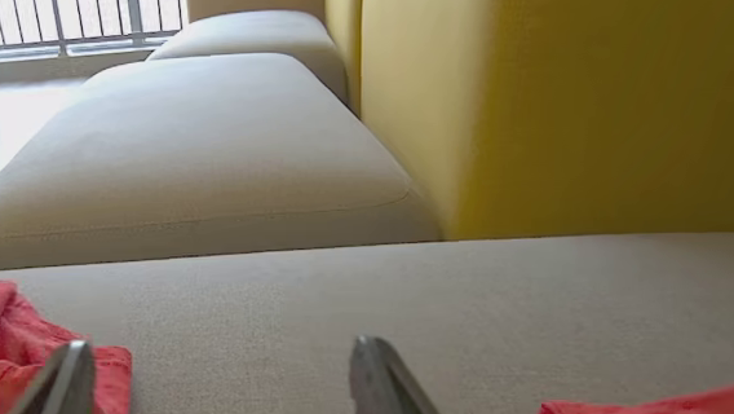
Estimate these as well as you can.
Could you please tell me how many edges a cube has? Twelve edges
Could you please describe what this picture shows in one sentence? Padded grey seats run alongside upright yellow panels, with red fabric in the lower corners, two gripper fingers at the bottom edge and a railing in the background.
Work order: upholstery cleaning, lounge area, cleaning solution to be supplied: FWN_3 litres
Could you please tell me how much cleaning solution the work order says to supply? The work order says to supply FWN_3 litres of cleaning solution.
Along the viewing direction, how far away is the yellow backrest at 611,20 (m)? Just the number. 0.628
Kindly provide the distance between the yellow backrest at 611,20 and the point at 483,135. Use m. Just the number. 0.139
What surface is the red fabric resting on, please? A grey upholstered seat
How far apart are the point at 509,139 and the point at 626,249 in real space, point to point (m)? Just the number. 0.187
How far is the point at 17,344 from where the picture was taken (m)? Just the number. 0.230
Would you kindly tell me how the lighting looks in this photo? Daylight brightens the upper left, while the right side is more shaded.
